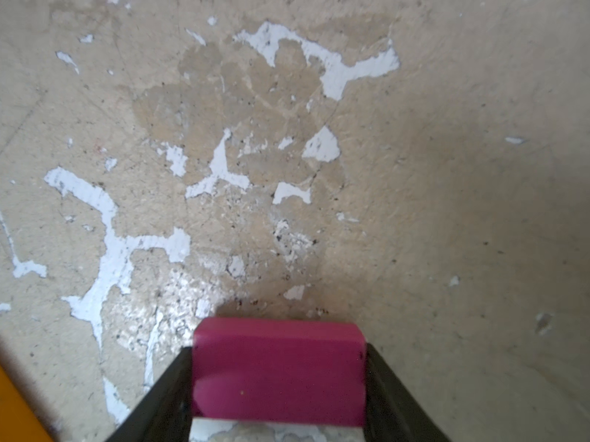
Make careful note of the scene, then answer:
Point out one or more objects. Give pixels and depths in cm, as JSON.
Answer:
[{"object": "magenta block", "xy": [279, 371], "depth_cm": 8.6}]

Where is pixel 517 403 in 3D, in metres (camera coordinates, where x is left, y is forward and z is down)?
(-0.089, 0.109, 0.069)

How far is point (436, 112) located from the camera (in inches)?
4.33

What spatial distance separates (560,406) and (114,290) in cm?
18.9

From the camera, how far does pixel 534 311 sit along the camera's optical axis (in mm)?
110

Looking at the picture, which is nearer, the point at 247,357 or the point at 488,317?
the point at 247,357

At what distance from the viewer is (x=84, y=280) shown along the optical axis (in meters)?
0.101

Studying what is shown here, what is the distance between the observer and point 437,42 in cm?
11.1

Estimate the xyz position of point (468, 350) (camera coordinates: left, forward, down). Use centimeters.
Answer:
(-7.0, 10.9, 4.9)

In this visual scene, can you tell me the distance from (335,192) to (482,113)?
6.8 cm

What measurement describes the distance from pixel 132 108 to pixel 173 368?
10.1 cm

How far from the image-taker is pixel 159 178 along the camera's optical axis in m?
0.103

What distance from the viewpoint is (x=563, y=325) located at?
111 millimetres

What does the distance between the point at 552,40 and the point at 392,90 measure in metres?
0.068

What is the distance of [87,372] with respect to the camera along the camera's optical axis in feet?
0.329

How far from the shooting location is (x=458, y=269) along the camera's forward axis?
0.109 meters
